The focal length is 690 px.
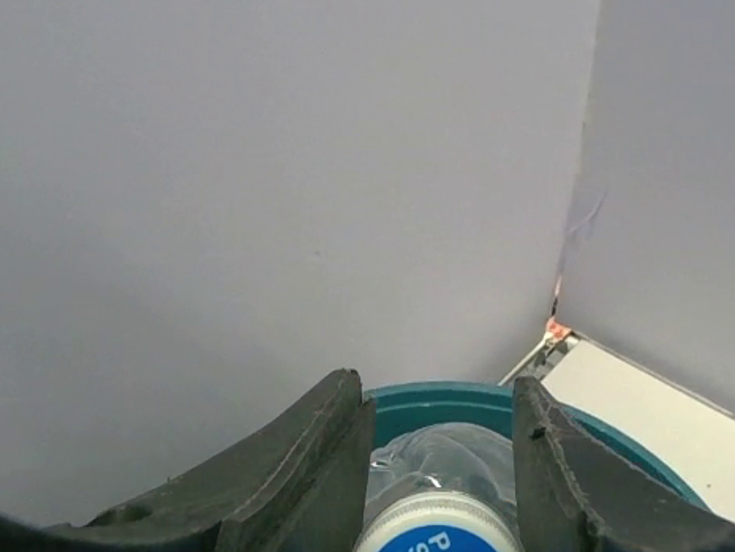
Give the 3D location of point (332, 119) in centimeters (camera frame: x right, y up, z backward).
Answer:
(-1.7, 8.1, -36.7)

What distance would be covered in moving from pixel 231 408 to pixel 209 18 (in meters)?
0.213

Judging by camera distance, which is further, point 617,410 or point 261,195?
point 617,410

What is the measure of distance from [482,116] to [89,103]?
27.6cm

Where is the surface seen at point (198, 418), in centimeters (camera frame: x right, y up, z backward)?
(-9.1, -7.8, -38.5)

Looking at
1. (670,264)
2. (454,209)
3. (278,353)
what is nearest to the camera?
(278,353)

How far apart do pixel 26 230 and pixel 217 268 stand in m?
0.095

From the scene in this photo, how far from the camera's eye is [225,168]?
1.079 feet

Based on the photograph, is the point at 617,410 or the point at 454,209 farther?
the point at 617,410

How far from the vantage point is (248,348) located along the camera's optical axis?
1.288ft

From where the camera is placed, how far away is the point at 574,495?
0.255 feet

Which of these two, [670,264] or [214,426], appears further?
[670,264]

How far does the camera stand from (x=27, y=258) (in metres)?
0.279

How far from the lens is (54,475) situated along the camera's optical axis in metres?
0.331

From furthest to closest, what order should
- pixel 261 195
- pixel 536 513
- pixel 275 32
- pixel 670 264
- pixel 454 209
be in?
pixel 670 264 > pixel 454 209 > pixel 261 195 > pixel 275 32 > pixel 536 513

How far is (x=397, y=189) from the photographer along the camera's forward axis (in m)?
0.432

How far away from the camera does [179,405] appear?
0.371m

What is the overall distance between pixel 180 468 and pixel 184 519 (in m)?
0.340

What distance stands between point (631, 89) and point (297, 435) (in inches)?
20.93

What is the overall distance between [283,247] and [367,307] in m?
0.102

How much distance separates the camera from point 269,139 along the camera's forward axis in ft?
1.121

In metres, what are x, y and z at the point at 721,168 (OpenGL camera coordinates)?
(0.287, 0.088, -0.525)

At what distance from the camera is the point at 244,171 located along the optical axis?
1.108 ft
